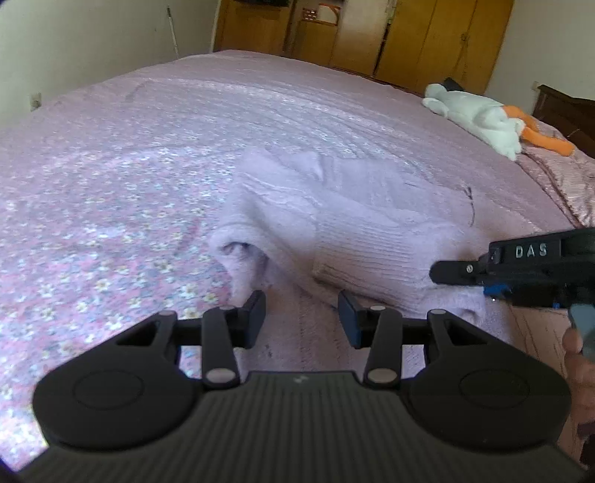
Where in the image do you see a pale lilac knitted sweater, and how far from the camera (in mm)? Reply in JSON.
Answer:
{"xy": [334, 215], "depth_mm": 239}

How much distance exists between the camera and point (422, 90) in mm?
2335

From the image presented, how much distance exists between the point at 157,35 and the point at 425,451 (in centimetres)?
270.6

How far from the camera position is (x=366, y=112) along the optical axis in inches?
24.37

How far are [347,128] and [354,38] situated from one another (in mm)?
2369

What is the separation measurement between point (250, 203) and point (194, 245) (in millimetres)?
58

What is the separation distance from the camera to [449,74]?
218.1cm

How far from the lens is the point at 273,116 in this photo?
0.445 meters

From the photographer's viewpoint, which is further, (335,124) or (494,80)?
(494,80)

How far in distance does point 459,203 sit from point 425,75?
2.594 meters

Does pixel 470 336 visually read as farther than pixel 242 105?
No

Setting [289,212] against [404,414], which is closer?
[404,414]

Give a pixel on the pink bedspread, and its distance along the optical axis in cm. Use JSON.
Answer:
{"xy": [148, 130], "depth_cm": 32.2}

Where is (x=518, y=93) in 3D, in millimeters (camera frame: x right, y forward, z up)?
(1929, 1664, 1220)

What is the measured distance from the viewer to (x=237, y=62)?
851 millimetres

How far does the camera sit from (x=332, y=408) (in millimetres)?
49

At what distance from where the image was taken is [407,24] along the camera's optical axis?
192.8 cm

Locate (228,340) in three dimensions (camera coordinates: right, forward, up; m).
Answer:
(-0.022, 0.078, -0.034)

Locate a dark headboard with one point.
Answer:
[565, 111]

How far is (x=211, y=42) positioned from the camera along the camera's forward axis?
2669 mm
